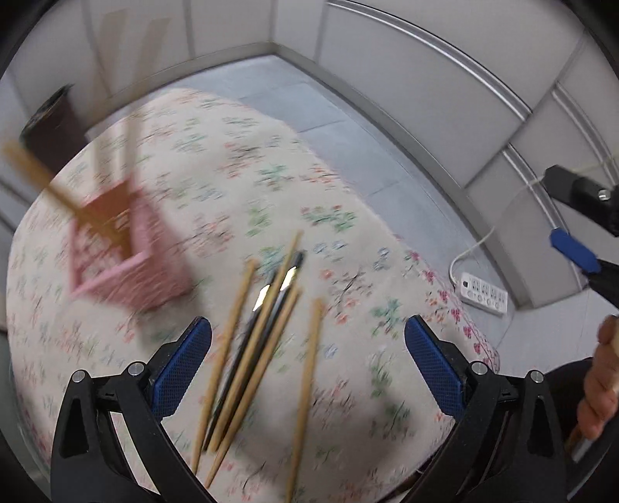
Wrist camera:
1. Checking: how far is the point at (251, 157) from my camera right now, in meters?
Approx. 0.274 meters
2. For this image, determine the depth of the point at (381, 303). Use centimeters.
Approx. 22.4 centimeters
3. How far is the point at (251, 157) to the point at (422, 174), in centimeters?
Approx. 60.1 centimeters
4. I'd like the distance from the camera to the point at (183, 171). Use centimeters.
Approx. 24.7 centimeters
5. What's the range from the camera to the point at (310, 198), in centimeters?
Approx. 25.7 centimeters
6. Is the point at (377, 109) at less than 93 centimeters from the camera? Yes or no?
Yes
